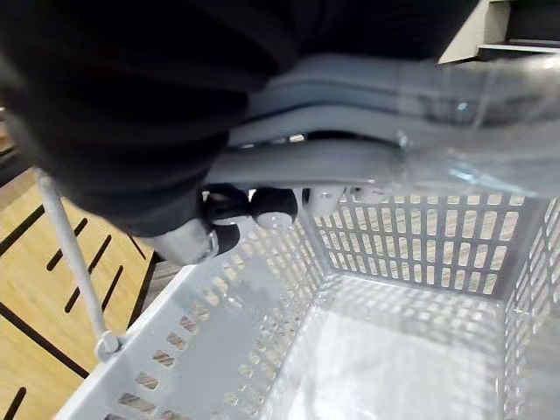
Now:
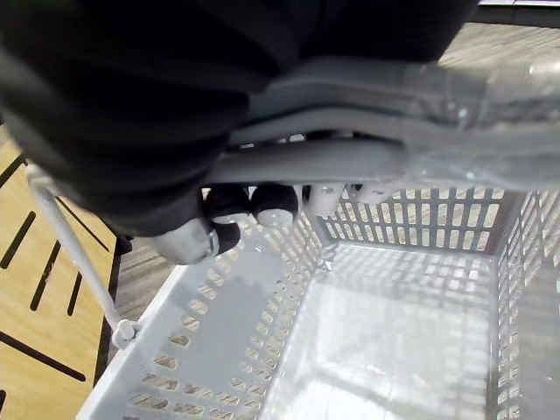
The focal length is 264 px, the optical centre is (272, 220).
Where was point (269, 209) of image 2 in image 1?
moved
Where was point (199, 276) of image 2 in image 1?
[177, 384]
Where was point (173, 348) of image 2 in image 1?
out of view
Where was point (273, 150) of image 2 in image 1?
moved
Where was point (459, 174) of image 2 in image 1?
on the gripper
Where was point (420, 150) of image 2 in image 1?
on the gripper
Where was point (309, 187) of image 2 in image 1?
on the gripper
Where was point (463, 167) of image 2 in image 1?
on the gripper
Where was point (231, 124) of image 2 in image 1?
on the gripper
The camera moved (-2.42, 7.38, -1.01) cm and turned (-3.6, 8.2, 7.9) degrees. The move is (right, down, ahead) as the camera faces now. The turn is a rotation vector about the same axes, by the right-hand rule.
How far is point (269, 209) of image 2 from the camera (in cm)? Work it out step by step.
In image 1: it moved, so can't triangulate
Depth by eye ≈ 9.5 cm
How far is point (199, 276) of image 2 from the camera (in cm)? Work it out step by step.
In image 1: (177, 384)
Lens distortion: small
Without the rotation = (177, 384) rotated by (3.6, -8.2, -7.9) degrees = (160, 384)
Parallax in y = 384 - 276 = 108 px
Pixels from centre = 384 - 220 = 164 px
Depth = (focal length · move down - pixels from centre · move ahead) / parallax = (264 · 7.38 - 164 · (-1.01)) / 108 = (1948.32 - (-165.64)) / 108 = 2113.96 / 108 = 19.6 cm
